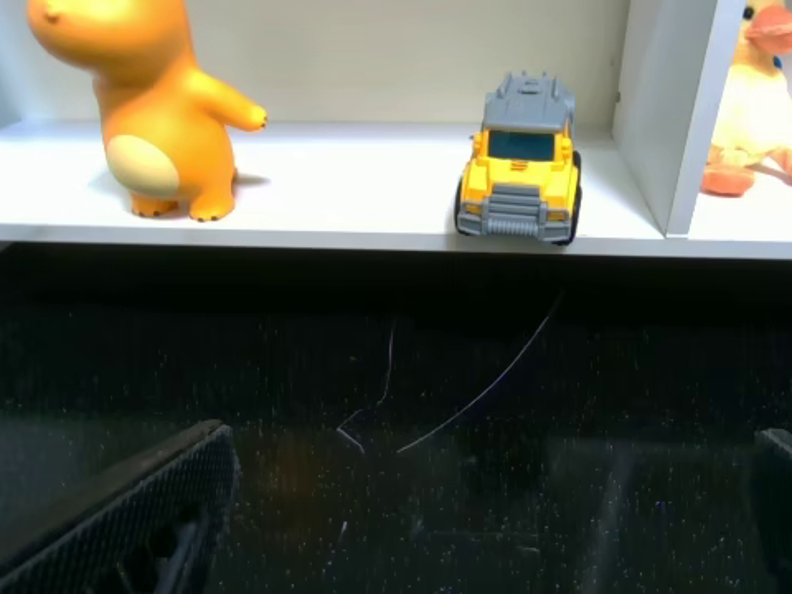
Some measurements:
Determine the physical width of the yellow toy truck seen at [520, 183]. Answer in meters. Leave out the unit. 0.053
